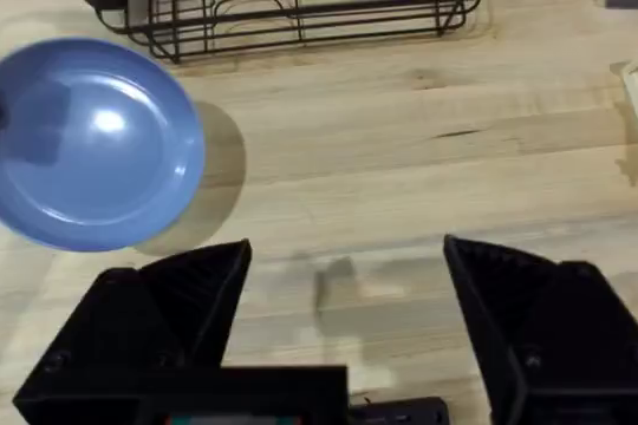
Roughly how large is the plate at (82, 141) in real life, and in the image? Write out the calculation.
Real size ≈ 17.0 cm
Opposite edges: (41, 244), (127, 47)
Size in pixels = sqrt((127 - 41)^2 + (244 - 47)^2) = 215 px
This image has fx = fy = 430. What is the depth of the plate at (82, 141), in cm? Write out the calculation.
Distance from the camera = focal length * real size / size in pixels = 430 * 17.0 / 215 = 34.0 cm
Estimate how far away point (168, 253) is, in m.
0.480
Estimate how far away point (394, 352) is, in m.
0.465
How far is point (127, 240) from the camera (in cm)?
36.5
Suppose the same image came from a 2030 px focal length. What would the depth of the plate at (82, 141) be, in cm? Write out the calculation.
Distance from the camera = focal length * real size / size in pixels = 2030 * 17.0 / 215 = 160.5 cm
